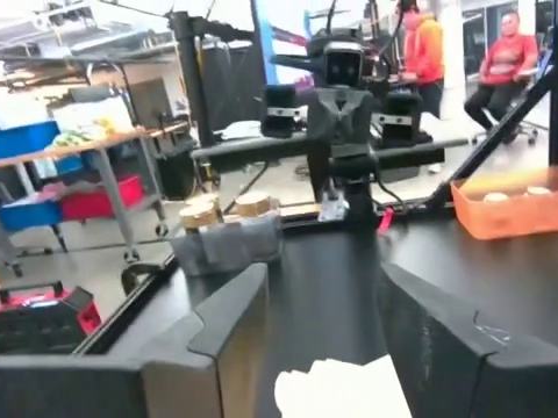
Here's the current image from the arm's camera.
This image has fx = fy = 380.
Euclidean the labelled jar seen at (258, 214)–the orange bin seen at (535, 213): 42.9cm
camera range to the labelled jar seen at (258, 214): 63.3cm
the labelled jar seen at (258, 214)_width: 6.2cm
the labelled jar seen at (258, 214) len: 12.4cm
